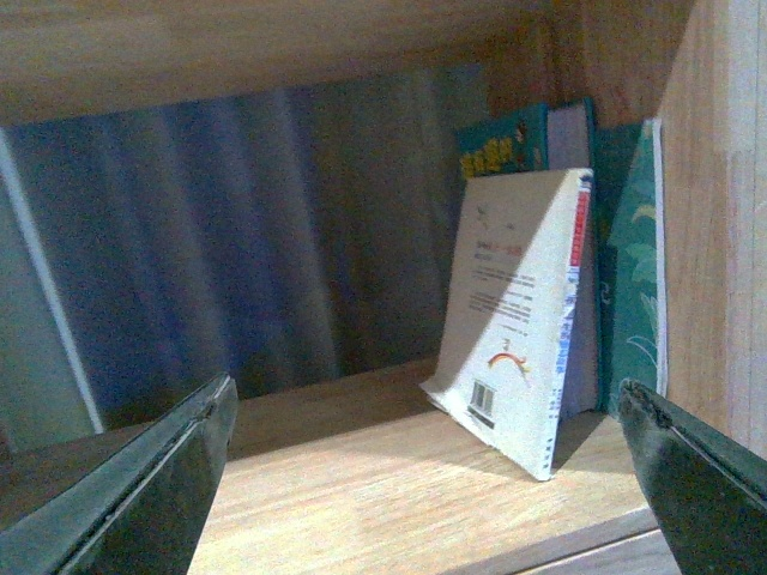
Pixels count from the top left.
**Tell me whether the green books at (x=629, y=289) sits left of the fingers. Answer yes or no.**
No.

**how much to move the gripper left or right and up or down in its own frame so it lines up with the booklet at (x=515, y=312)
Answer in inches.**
Right: 3.4 inches, down: 4.5 inches.

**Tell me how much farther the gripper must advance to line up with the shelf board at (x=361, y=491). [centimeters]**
15.0 centimeters.

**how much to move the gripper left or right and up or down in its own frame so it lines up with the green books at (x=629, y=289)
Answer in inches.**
Right: 6.4 inches, down: 3.6 inches.

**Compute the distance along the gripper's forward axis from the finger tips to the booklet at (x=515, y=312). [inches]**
8.4 inches.

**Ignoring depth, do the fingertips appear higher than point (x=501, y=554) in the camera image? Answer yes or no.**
Yes.

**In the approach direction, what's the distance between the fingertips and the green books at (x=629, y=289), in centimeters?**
20.9 centimeters.

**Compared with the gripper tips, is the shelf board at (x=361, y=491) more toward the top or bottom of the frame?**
Bottom.

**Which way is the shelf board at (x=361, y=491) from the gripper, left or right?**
Left.

